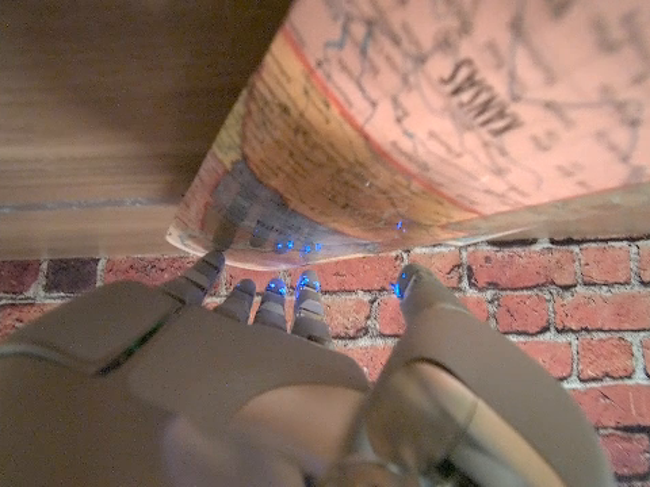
If I'm looking through this camera, how far away is pixel (16, 156) (meters)? Leave out the unit.
=> 0.144
How far from the camera would you say pixel (444, 265) is (meters)? Leave out the unit.
=> 0.514
Give the depth of pixel (50, 305) relative to the camera. Use meters. Leave out the unit.
=> 0.442
How far away from the viewer does pixel (596, 295) sit (meters)? Leave out the unit.
=> 0.531
How much distance separates the camera from pixel (561, 263) (meters)? Leave out the unit.
=> 0.533
Pixel (160, 237) — depth (meters)? Leave out the unit.
=> 0.346
